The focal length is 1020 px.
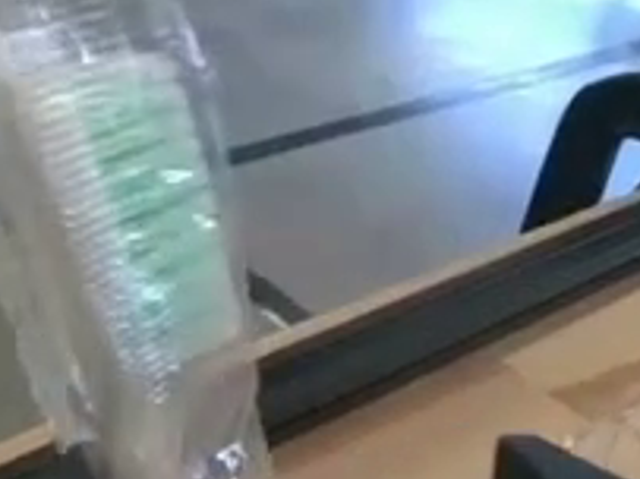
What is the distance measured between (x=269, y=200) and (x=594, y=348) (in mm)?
1801

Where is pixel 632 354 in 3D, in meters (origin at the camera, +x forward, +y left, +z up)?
(0.378, -0.111, -0.042)

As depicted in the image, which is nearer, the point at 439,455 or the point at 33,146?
the point at 33,146

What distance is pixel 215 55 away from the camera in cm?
279.8

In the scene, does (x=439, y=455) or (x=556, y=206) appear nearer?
(x=439, y=455)

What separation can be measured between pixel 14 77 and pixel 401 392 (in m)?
0.251

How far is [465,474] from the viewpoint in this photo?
1.016 feet

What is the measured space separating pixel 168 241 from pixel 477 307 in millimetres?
272

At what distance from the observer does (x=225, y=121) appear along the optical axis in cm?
245.5

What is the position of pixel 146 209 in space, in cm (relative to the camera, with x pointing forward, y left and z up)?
(11.1, 1.9, 0.3)

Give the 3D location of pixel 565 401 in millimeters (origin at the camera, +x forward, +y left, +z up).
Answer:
(349, -82, -55)

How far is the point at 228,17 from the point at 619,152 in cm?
266.2

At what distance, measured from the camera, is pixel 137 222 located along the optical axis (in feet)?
0.361

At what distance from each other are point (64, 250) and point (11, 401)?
4.958 ft

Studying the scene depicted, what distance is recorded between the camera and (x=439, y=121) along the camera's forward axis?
261.9 centimetres

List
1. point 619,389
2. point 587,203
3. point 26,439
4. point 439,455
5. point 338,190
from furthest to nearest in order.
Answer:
1. point 338,190
2. point 587,203
3. point 619,389
4. point 439,455
5. point 26,439

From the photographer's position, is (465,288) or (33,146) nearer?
(33,146)

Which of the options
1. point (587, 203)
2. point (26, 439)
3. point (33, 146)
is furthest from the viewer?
point (587, 203)

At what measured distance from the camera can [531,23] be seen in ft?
11.004

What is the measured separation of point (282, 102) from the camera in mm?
2587

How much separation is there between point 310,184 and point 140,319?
213.8 cm

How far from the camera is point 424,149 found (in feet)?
8.075

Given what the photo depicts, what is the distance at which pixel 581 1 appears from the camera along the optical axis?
3.599 metres
